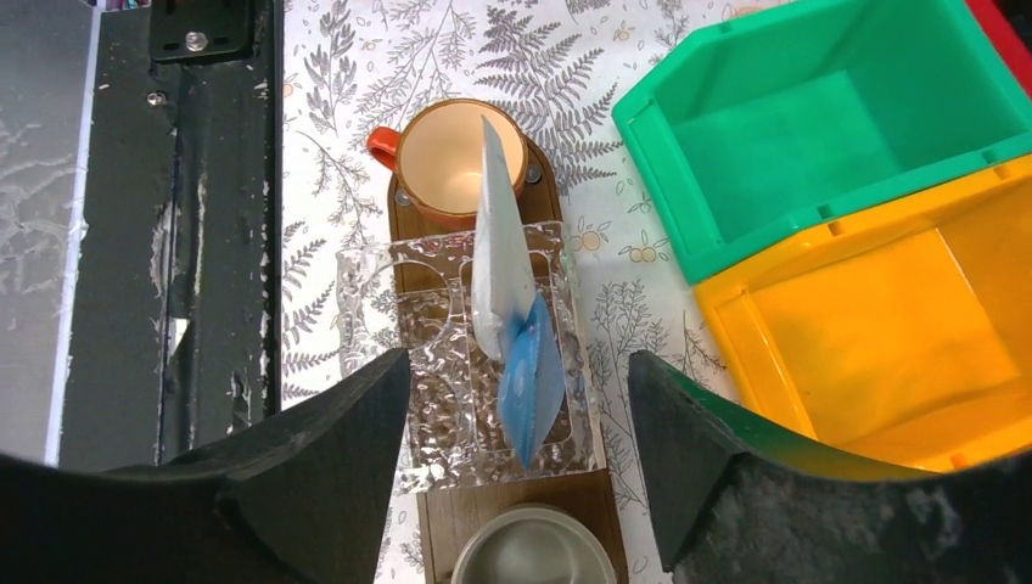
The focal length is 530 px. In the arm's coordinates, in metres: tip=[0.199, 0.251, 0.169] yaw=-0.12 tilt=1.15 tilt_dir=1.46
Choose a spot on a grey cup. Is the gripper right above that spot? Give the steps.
Grey cup: pixel (532, 554)
Spot straight below the gripper: (518, 362)
Gap right in the picture ~ 0.003 m
Gap up in the picture ~ -0.073 m
Picture right, in the arm's axes = (cos(yaw), sin(yaw)) = (cos(-0.12), sin(-0.12)) = (0.993, -0.120)
Picture up, in the arm's axes = (-sin(yaw), cos(yaw)) = (0.120, 0.993)
Move = gap right * picture right + gap up * picture up = 0.003 * (0.993, -0.120) + (-0.073) * (0.120, 0.993) = (-0.006, -0.073) m
Target = tip + move = (0.199, 0.251) + (-0.006, -0.073) = (0.193, 0.178) m
Distance to move = sqrt((-0.006)**2 + (-0.073)**2) = 0.073 m
Lined up (within 0.02 m)? 0.073 >= 0.02, so no
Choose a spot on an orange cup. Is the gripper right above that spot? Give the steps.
Orange cup: pixel (456, 151)
Spot straight below the gripper: (518, 362)
Gap right in the picture ~ -0.033 m
Gap up in the picture ~ 0.117 m
Picture right, in the arm's axes = (cos(yaw), sin(yaw)) = (cos(-0.12), sin(-0.12)) = (0.993, -0.120)
Picture up, in the arm's axes = (-sin(yaw), cos(yaw)) = (0.120, 0.993)
Move = gap right * picture right + gap up * picture up = -0.033 * (0.993, -0.120) + 0.117 * (0.120, 0.993) = (-0.019, 0.120) m
Target = tip + move = (0.199, 0.251) + (-0.019, 0.120) = (0.180, 0.371) m
Distance to move = sqrt((-0.019)**2 + 0.120**2) = 0.121 m
Lined up (within 0.02 m)? 0.121 >= 0.02, so no
